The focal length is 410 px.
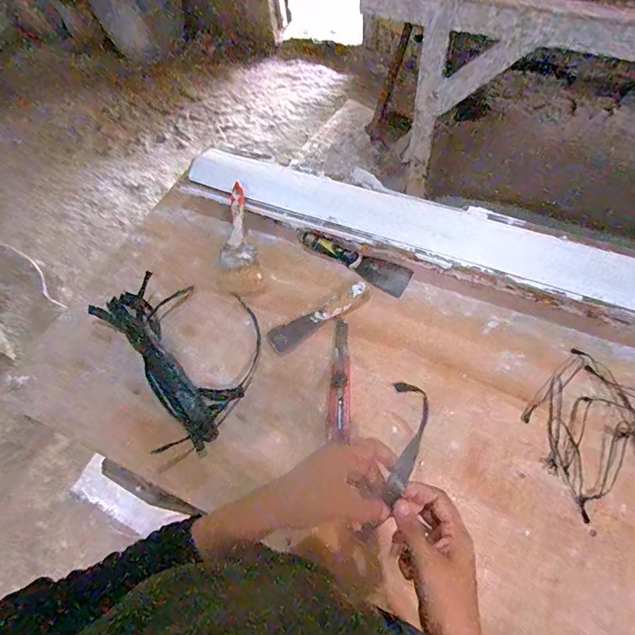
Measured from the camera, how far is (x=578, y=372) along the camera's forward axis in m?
0.571

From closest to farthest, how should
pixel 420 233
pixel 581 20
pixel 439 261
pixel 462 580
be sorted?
pixel 462 580 → pixel 439 261 → pixel 420 233 → pixel 581 20

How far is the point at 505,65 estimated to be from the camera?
1195mm

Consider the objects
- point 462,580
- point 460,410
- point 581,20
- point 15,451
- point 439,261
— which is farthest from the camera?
point 15,451

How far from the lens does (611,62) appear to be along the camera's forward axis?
114.8cm

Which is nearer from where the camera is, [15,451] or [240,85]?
[15,451]

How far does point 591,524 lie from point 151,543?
1.584 ft

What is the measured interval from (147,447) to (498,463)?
0.454 meters

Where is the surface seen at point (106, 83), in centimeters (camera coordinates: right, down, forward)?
(-111.7, -124.1, 217.7)

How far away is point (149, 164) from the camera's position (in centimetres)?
201.8

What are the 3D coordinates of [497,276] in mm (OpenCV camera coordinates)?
(265, -61, 604)

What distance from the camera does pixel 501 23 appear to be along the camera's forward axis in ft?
3.623

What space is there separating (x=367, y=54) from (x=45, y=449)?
2.244 meters

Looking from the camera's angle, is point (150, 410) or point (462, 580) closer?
point (462, 580)

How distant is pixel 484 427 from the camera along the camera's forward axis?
54.5 cm

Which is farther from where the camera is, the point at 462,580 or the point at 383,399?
the point at 383,399

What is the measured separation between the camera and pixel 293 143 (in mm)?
2038

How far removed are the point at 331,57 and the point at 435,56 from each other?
4.007 ft

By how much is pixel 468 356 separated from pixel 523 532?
229 mm

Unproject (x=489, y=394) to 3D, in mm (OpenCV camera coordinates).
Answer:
(238, 106, 568)

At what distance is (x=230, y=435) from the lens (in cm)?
55.1

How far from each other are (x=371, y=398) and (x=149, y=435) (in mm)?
303

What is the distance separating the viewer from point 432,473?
522mm
